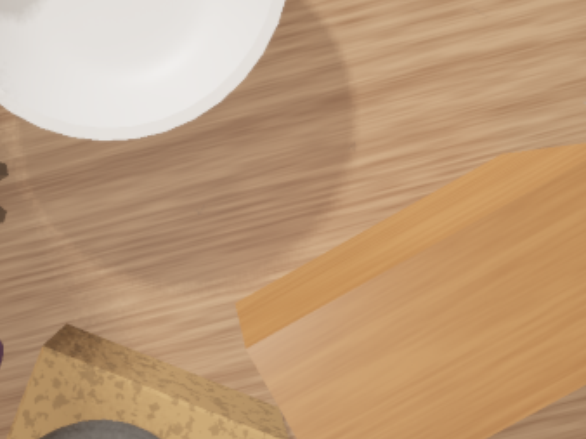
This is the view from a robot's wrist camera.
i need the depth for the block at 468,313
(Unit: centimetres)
14.0
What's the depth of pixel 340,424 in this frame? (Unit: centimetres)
13.8
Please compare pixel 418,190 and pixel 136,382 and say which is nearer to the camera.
pixel 136,382
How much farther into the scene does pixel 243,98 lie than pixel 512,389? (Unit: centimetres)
4.8
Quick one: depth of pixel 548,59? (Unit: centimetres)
20.0
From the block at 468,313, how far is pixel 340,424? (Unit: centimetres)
3.3
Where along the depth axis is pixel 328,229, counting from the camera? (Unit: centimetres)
19.4
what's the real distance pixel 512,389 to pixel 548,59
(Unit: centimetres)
9.9
